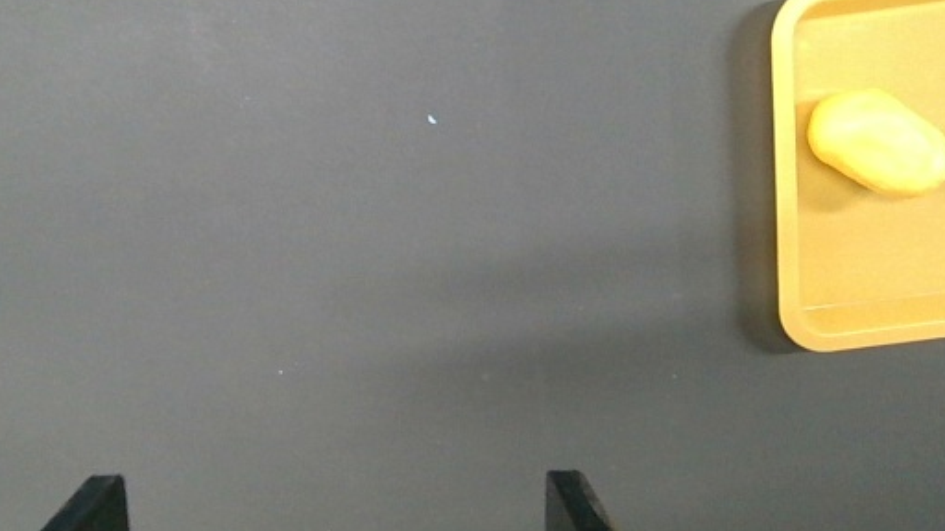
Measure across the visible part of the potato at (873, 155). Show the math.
Physical span ~ 5.8 cm
Edges: (857, 183), (904, 104)
Span in pixels = sqrt((904 - 857)**2 + (183 - 104)**2) = 92 px
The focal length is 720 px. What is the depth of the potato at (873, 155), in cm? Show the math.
Depth = focal length * physical span / span in pixels = 720 * 5.8 / 92 = 45.4 cm
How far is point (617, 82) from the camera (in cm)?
51.6
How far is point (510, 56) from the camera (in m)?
0.514
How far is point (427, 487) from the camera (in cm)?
58.3
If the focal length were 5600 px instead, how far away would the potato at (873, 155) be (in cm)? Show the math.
Depth = focal length * physical span / span in pixels = 5600 * 5.8 / 92 = 353.0 cm
